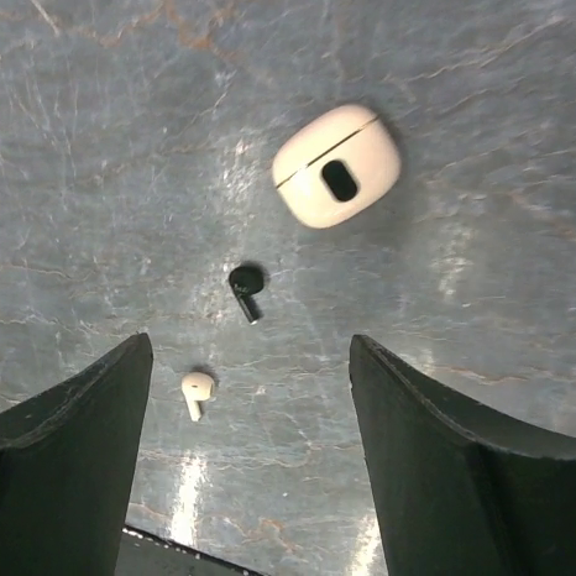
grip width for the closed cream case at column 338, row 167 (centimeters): 5.3
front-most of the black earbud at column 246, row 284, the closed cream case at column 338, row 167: closed cream case
